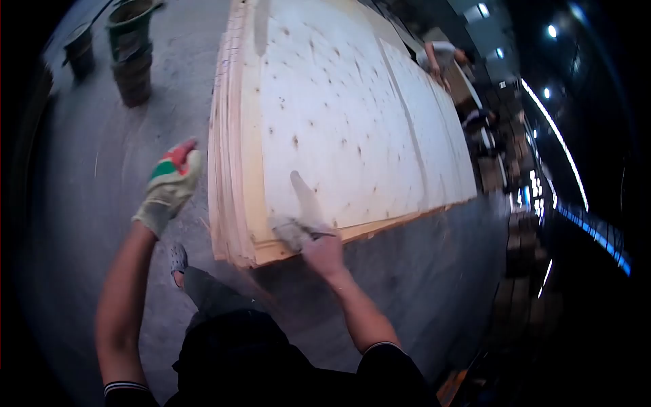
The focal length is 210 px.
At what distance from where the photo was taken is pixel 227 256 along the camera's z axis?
29.50 inches

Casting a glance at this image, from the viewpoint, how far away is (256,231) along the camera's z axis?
1.482 feet

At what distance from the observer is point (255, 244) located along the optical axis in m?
0.454

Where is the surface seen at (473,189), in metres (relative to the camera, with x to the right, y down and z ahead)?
(1.583, -0.151, 1.740)

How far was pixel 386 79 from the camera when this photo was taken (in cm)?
94.1

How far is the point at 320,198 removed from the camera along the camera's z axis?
574mm

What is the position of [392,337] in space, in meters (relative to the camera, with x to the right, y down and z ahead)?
(0.152, 0.284, 0.355)

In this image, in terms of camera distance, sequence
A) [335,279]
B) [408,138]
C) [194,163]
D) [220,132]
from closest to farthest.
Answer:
1. [194,163]
2. [335,279]
3. [220,132]
4. [408,138]

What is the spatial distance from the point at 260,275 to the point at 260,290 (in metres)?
0.104

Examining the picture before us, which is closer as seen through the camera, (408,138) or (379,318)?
(379,318)

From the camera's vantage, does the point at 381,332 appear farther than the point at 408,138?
No

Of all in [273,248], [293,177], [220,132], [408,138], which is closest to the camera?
[273,248]

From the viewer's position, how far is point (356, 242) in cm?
179.8

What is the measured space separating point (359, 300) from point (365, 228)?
0.323 m

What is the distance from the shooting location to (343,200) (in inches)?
24.74

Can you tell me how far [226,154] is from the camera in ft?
2.106

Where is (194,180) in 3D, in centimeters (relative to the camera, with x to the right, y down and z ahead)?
(-23.0, -4.1, 32.5)

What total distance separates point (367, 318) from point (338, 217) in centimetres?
31.5

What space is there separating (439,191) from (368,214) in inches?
27.81

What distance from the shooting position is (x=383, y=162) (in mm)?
777

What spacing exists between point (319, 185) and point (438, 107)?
1492 millimetres

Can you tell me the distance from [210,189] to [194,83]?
1.088 m

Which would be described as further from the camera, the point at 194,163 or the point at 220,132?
the point at 220,132
